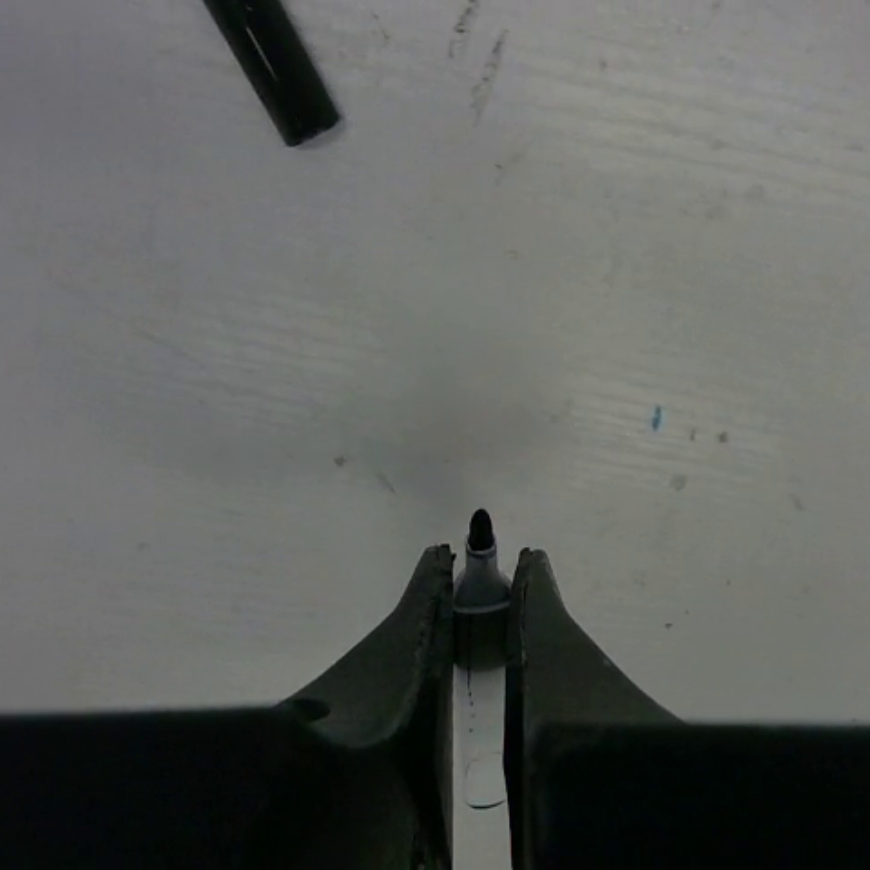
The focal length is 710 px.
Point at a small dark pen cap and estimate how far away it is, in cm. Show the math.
Location: (260, 31)
Endpoints: (246, 76), (301, 45)
Size in pixels = √((301 - 246)² + (76 - 45)²) = 63 px
Physical size ≈ 1.2 cm
Depth = focal length × physical size / size in pixels = 710 × 1.2 / 63 = 13.5 cm
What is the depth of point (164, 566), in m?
0.179
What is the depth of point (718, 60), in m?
0.145
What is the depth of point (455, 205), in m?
0.151
